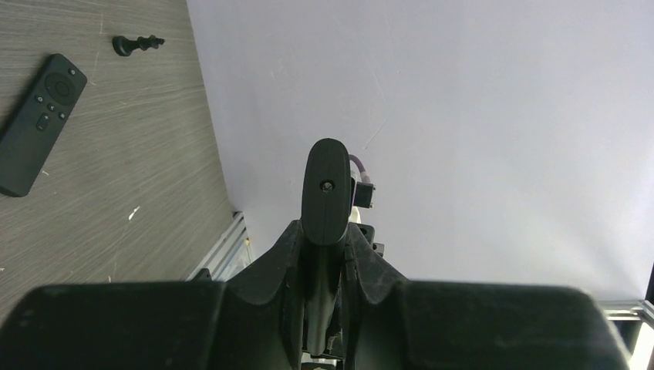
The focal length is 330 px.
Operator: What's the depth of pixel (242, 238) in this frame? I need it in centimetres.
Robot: 79.3 centimetres
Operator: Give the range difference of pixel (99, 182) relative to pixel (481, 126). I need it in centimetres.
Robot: -28.1 centimetres
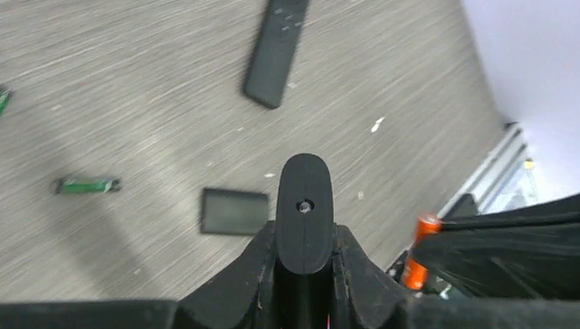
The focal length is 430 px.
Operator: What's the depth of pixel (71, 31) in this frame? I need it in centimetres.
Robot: 32.0 centimetres
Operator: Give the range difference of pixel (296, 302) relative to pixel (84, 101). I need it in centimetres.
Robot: -21.7 centimetres
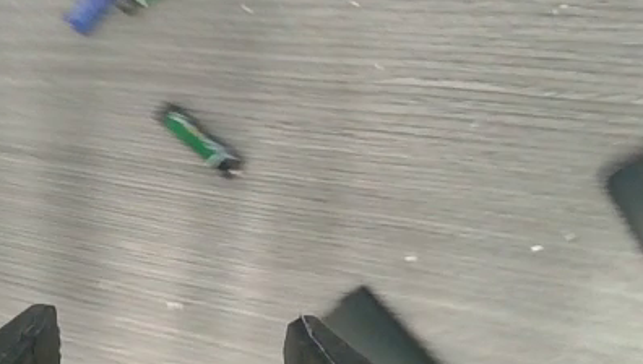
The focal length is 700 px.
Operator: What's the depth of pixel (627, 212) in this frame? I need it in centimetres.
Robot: 26.3 centimetres
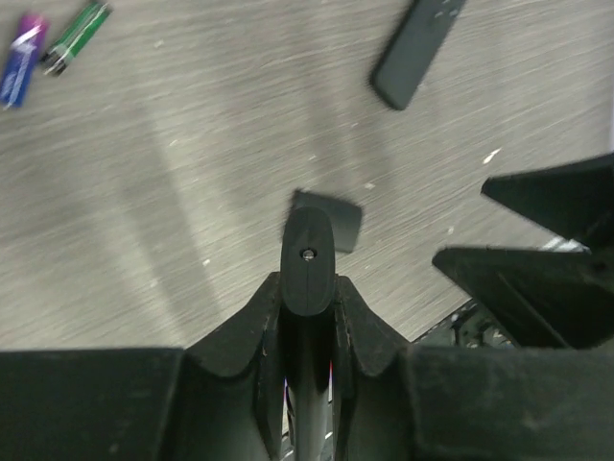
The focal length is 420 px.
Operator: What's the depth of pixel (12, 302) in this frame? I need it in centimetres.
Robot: 21.6 centimetres
